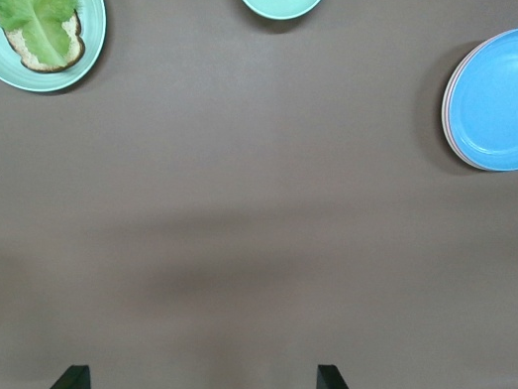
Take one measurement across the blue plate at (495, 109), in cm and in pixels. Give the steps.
Real size ≈ 18.7 cm
Edge pixels: (493, 39), (493, 170)
Size in the image = 170 - 39 = 131 px
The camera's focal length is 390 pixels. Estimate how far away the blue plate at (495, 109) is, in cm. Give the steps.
Distance from the camera = focal length · real size / size in the image = 390 · 18.7 / 131 = 55.7 cm
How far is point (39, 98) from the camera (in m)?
0.565
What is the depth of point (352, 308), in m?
0.668
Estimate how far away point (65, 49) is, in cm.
52.2
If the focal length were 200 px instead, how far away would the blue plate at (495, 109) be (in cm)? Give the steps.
Distance from the camera = focal length · real size / size in the image = 200 · 18.7 / 131 = 28.5 cm
